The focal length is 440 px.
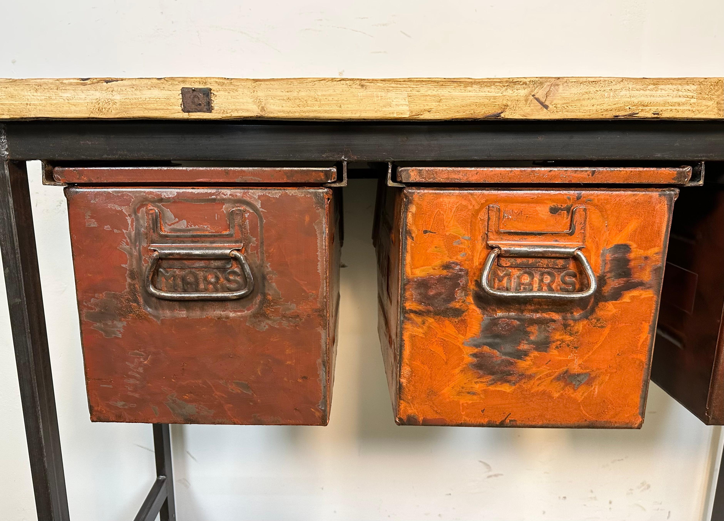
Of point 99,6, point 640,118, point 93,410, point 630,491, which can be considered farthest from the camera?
point 630,491

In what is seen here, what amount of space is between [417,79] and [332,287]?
35 cm

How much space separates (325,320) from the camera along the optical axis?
637 mm

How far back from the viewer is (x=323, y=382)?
0.65m

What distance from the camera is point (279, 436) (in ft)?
3.84

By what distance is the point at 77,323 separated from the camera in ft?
3.68

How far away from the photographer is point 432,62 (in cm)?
100

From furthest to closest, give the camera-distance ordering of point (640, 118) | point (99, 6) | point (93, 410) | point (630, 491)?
point (630, 491), point (99, 6), point (93, 410), point (640, 118)

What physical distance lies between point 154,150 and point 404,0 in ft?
2.25

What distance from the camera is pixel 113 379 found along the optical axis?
656 mm

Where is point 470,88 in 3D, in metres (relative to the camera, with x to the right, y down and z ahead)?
(0.14, -0.22, 0.55)

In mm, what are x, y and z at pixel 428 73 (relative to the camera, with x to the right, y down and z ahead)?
(153, -430, 1004)

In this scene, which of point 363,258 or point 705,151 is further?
point 363,258

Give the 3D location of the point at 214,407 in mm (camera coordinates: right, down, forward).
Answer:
(-224, 223, 664)

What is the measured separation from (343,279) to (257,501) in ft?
2.21

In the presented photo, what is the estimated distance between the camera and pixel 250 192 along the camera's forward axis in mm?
603

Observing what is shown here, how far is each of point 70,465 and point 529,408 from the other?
1238mm

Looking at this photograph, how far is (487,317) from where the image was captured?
2.05ft

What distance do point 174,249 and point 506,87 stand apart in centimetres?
49

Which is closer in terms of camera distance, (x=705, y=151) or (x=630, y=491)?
(x=705, y=151)

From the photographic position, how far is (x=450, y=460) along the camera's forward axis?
1.17 meters

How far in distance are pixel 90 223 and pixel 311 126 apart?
34 cm

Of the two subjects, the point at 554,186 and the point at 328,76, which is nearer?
the point at 554,186
